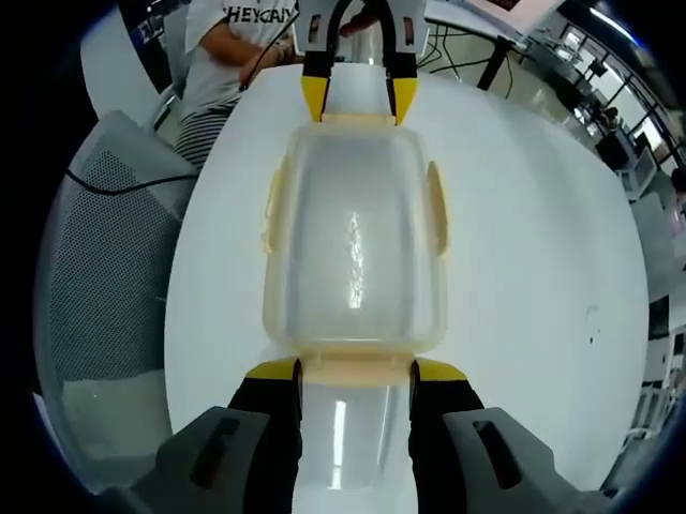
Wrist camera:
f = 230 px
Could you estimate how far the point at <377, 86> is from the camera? 0.288 meters
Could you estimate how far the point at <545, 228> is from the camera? 0.231 meters
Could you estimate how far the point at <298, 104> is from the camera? 0.268 meters
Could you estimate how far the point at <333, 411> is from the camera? 0.172 meters
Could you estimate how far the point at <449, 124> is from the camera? 0.268 meters
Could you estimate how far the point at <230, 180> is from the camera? 0.231 meters
